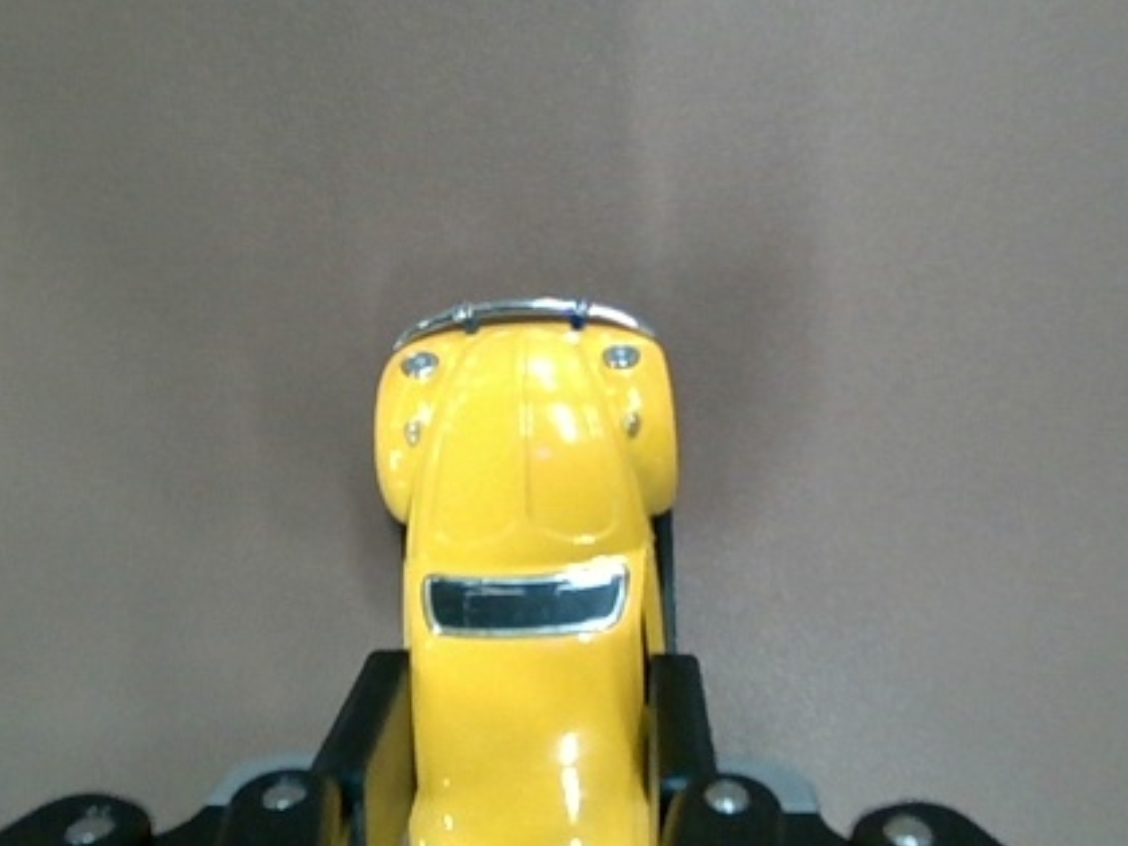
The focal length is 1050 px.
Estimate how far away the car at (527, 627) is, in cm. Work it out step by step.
Physical span ≈ 3.9 cm
Edge pixels: (405, 635), (666, 619)
Span in pixels = √((666 − 405)² + (635 − 619)²) = 261 px
Distance from the camera = focal length × physical span / span in pixels = 1050 × 3.9 / 261 = 15.7 cm
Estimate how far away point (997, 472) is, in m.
0.178
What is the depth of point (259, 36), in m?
0.167
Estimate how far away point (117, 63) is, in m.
0.167
